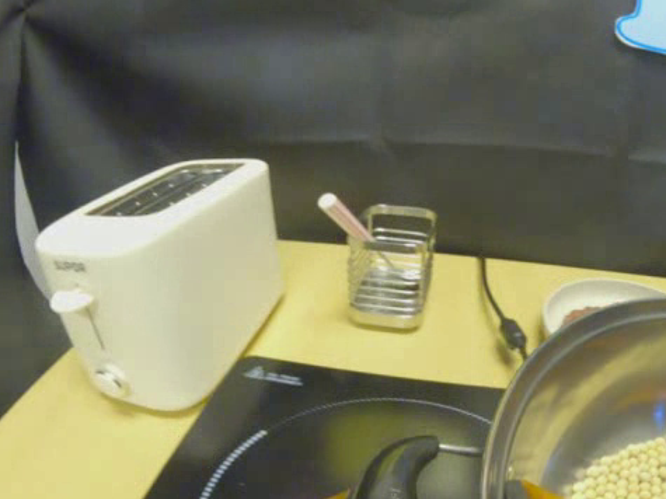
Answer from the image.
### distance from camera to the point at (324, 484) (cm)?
21.0 cm

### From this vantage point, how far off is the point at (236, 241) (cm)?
40.1 cm

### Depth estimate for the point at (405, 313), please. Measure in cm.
44.9 cm

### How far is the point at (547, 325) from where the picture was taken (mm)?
398 mm

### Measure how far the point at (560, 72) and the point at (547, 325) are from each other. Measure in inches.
13.9 in

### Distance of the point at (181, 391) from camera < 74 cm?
Yes

